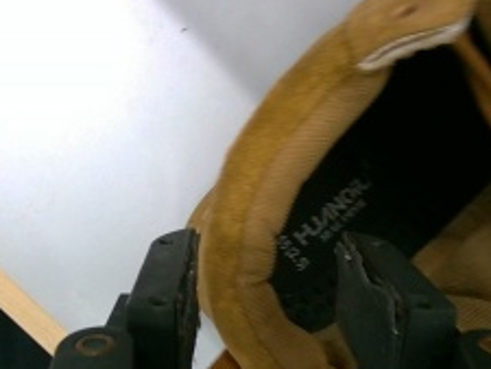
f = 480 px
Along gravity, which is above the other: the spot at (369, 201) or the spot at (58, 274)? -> The spot at (369, 201).
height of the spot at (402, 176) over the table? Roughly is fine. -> ~43 mm.
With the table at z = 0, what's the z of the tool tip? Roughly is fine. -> ~142 mm.
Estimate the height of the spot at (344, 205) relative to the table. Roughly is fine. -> ~45 mm.
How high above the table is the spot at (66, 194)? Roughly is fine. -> ~0 mm.
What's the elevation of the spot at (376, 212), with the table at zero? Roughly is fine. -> ~44 mm.
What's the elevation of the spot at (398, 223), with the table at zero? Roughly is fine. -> ~44 mm.
